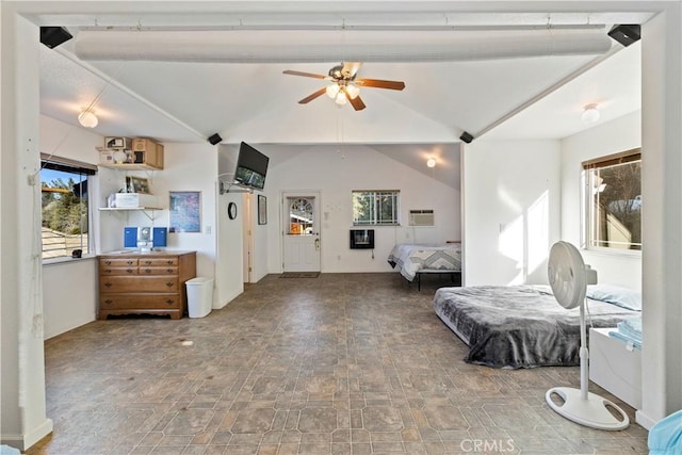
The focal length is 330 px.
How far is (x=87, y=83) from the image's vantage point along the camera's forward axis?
2684mm

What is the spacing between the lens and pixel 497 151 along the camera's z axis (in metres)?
4.70

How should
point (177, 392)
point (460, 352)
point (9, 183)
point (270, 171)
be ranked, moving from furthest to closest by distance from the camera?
point (270, 171) > point (460, 352) > point (177, 392) > point (9, 183)

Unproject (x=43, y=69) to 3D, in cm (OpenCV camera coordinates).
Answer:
(-222, -117, 243)

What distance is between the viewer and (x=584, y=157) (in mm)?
4223

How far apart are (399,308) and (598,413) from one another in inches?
103

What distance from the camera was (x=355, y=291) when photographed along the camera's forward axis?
219 inches

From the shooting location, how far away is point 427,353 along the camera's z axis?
115 inches

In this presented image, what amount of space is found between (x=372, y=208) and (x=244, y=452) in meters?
6.25

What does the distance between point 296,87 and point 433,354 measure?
3.55 meters

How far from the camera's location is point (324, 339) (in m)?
3.31

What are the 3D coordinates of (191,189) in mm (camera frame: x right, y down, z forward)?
(-2086, -535, 4551)

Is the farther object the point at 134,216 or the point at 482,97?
the point at 134,216

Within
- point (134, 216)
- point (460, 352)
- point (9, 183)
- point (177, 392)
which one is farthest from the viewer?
point (134, 216)

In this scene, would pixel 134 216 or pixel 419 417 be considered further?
pixel 134 216

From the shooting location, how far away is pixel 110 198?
163 inches

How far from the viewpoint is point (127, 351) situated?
120 inches

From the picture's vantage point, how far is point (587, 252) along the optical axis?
424 cm

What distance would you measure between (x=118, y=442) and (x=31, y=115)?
1853 mm

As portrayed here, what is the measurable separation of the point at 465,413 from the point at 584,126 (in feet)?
12.4

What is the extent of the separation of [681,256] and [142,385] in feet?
11.5

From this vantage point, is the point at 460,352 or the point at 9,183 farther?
the point at 460,352

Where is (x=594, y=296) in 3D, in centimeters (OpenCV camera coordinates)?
(262, 72, 339)
